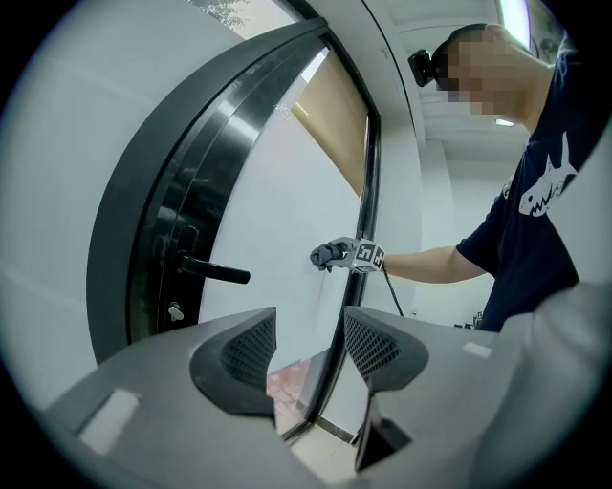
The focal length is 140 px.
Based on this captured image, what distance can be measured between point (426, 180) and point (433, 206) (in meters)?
0.317

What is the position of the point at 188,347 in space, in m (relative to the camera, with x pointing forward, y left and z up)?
(0.036, 0.042, -0.037)

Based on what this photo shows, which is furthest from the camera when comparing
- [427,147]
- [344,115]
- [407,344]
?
[427,147]

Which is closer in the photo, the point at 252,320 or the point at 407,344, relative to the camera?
the point at 407,344

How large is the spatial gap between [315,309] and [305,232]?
309mm

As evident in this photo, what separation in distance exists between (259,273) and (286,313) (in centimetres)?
17.2

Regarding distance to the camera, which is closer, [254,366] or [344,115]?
[254,366]

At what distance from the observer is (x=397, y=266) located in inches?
16.23

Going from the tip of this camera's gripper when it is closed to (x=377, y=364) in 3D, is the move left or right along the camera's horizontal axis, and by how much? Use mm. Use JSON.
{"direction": "right", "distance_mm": 28}

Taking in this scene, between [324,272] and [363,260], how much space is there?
210 mm

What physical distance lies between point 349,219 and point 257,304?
1.851ft

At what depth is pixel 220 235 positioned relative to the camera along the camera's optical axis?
0.261m

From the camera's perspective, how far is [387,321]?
2.39 inches

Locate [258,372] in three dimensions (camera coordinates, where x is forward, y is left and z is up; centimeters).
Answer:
(6.7, 2.9, -7.9)

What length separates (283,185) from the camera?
1.223 feet

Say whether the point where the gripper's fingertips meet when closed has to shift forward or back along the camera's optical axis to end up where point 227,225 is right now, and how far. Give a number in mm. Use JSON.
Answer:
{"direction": "forward", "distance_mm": 160}

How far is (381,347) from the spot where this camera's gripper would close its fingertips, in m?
0.061

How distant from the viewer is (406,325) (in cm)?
5.3

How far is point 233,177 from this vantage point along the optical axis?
25.9 cm

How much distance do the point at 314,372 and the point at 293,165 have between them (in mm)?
956

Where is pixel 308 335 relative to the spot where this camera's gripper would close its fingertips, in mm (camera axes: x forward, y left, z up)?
(403, 4, -317)

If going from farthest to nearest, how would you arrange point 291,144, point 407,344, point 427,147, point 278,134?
1. point 427,147
2. point 291,144
3. point 278,134
4. point 407,344

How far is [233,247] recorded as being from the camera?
0.938ft

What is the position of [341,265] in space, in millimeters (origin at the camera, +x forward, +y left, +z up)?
(464, -114, -75)

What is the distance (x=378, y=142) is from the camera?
0.966 meters

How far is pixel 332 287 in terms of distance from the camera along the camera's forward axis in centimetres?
62.4

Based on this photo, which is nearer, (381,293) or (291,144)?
(291,144)
